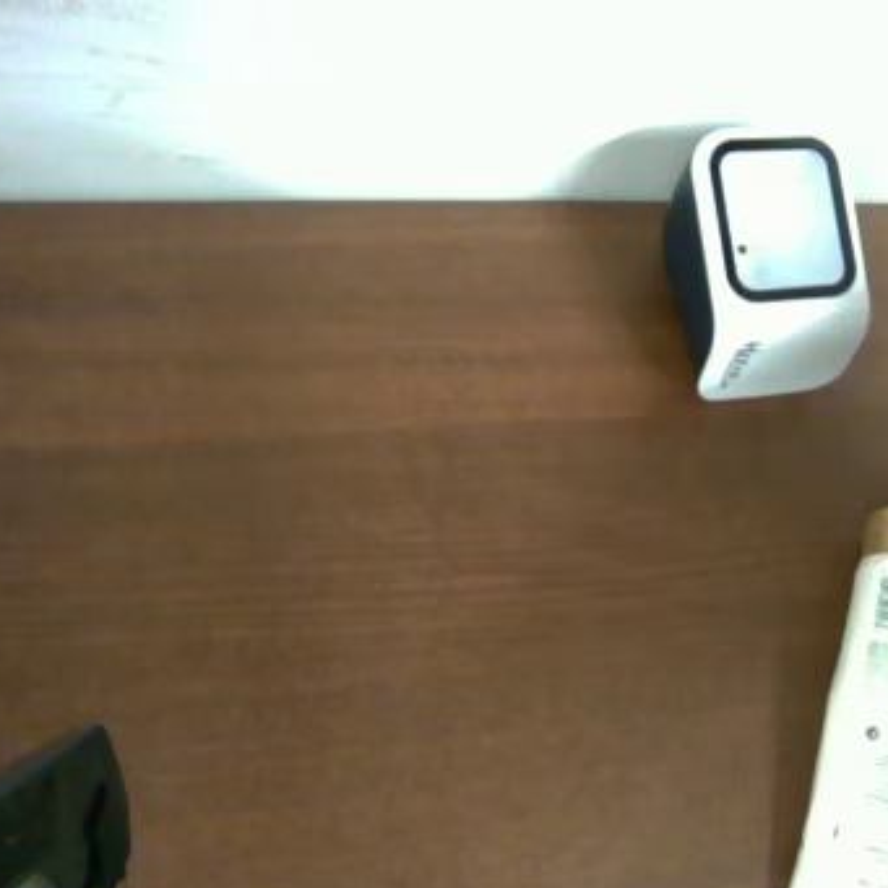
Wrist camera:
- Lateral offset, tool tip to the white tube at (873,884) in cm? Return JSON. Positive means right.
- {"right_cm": 14}
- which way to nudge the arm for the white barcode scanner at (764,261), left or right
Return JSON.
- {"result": "right"}
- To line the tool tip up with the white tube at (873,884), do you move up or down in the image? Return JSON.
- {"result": "down"}
